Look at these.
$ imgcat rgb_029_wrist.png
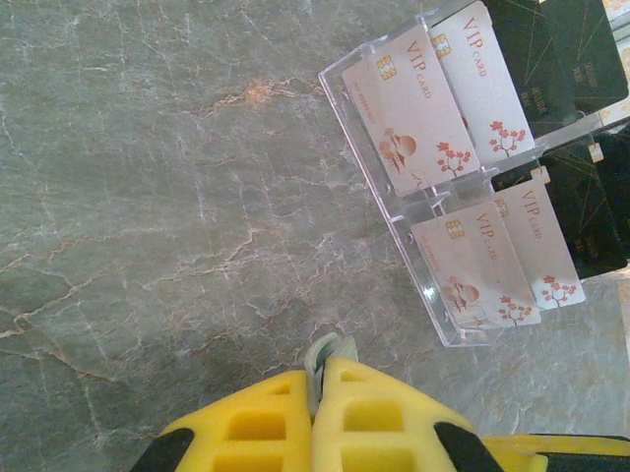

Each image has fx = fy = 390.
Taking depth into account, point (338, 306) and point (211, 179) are 96mm apart.
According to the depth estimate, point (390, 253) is 245mm from the camera.
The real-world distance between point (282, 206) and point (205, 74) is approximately 72mm.
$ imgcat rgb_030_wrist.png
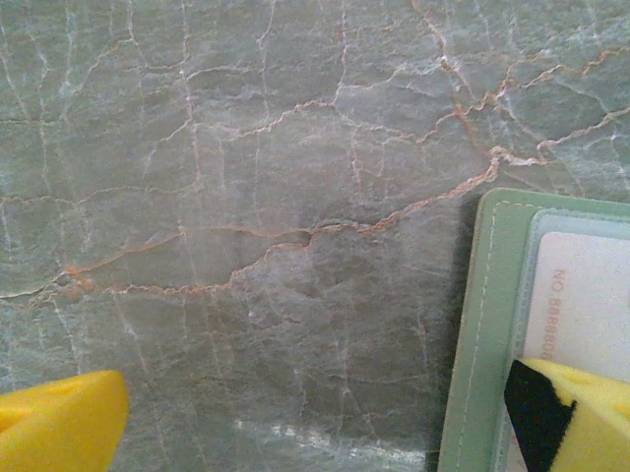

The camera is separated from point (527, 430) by 85mm.
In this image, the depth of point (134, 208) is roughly 112mm.
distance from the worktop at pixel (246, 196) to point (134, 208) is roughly 33mm
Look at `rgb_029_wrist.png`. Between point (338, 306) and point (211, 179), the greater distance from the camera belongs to point (338, 306).
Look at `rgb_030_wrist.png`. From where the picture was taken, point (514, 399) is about 90mm away.
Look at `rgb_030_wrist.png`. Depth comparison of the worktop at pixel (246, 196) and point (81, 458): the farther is the worktop at pixel (246, 196).
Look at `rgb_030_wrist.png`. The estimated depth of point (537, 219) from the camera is 93mm.
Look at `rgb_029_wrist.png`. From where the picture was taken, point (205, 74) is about 182mm away.
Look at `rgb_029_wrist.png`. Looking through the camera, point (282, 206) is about 198mm away.
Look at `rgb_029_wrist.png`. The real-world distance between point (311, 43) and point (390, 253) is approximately 136mm.
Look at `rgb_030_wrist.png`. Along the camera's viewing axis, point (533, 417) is 82mm out.
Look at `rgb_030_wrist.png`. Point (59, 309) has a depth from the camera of 115mm.
